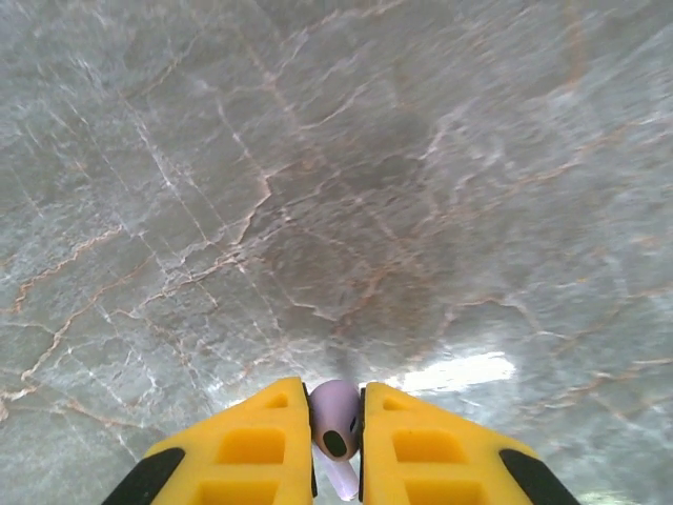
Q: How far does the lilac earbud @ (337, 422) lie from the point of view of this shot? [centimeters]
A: 9.2
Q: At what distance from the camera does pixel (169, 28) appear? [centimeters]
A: 9.9
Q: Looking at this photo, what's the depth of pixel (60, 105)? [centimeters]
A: 10.4
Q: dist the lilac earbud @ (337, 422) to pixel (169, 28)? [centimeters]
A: 10.1
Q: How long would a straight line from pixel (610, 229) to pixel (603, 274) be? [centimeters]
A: 1.1
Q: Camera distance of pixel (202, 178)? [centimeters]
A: 10.6
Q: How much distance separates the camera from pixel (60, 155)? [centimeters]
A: 10.7
